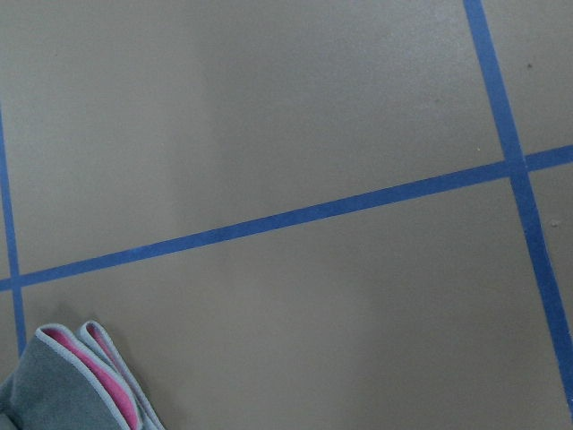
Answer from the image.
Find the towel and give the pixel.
(x=72, y=386)
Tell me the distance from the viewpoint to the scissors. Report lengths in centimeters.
I can't see the scissors here.
